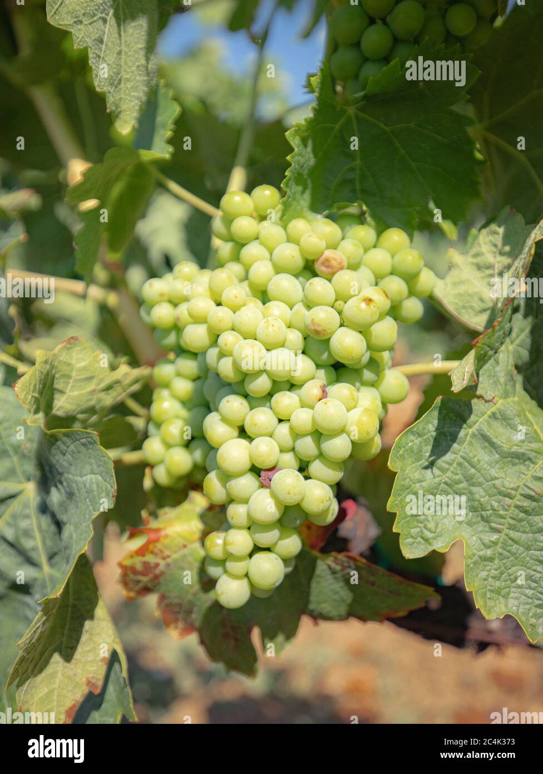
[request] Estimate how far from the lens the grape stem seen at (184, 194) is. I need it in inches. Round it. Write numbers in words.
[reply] fifteen inches
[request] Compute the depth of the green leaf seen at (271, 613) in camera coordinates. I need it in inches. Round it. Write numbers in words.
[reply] fourteen inches
